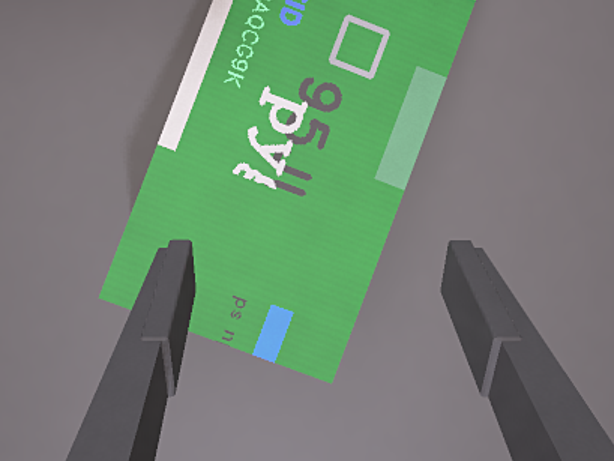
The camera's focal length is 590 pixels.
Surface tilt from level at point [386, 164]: 15 degrees
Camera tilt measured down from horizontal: 74 degrees
